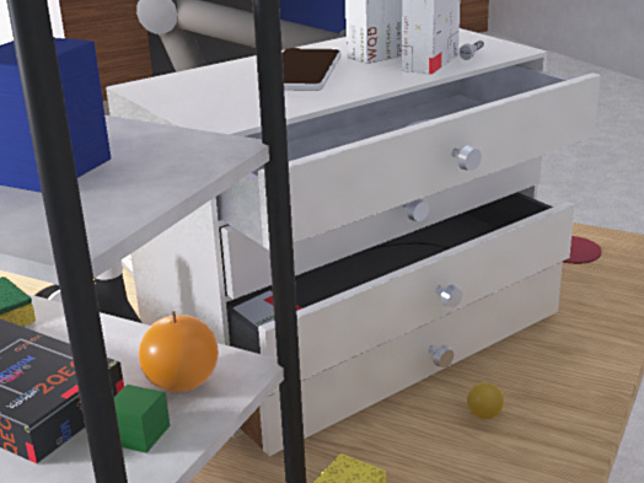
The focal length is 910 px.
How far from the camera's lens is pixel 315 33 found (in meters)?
1.45

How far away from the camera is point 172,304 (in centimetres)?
108.3

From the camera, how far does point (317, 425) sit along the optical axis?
103.7 cm

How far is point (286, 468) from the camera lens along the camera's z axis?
846 mm

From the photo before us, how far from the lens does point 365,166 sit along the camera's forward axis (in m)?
0.90

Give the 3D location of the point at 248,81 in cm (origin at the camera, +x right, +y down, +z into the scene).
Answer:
(-8.4, -18.5, 106.0)

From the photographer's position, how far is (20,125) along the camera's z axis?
0.61 meters

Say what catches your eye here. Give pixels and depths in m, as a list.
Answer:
- cube [141, 417]: 0.684 m

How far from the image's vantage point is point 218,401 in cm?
75.4

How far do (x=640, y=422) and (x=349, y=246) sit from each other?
1.25 m

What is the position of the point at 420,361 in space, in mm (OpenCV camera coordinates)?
(121, 147, 1109)

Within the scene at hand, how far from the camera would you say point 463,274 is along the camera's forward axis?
1.08m
